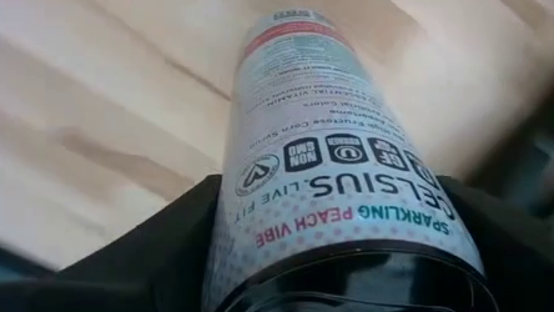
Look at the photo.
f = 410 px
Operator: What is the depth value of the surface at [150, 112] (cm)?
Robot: It's 23.9 centimetres away.
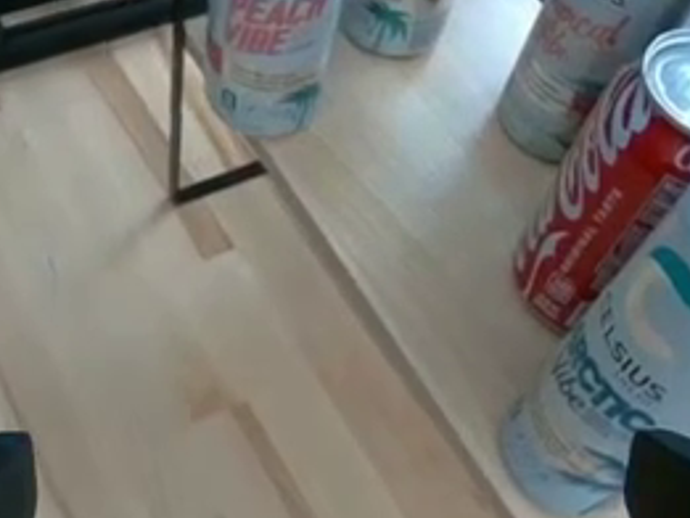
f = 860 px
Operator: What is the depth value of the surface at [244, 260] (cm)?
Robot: It's 54.9 centimetres away.
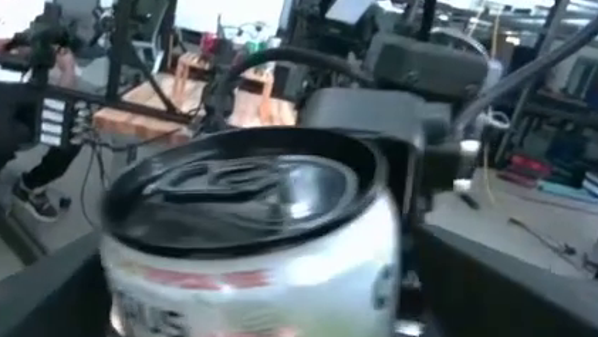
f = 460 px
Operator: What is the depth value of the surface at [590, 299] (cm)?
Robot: It's 7.7 centimetres away.
